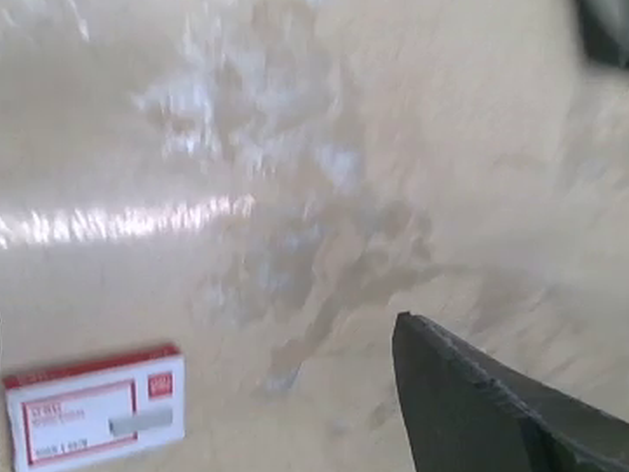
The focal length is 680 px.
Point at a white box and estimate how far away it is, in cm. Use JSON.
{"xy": [87, 411], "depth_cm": 25.7}
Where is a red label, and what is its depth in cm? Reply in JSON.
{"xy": [161, 385], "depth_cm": 26.8}
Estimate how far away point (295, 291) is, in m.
0.298
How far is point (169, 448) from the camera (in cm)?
29.1
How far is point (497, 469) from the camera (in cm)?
9.3
